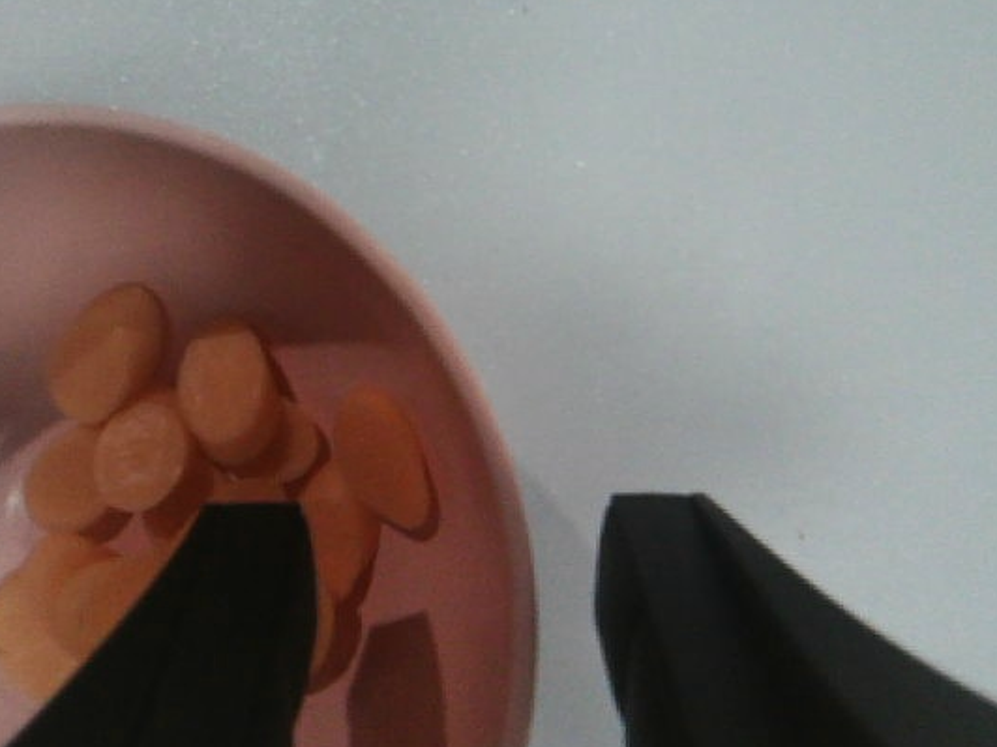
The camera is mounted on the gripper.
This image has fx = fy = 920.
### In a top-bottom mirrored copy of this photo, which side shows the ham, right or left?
Left.

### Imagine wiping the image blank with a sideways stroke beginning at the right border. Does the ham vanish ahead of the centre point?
No.

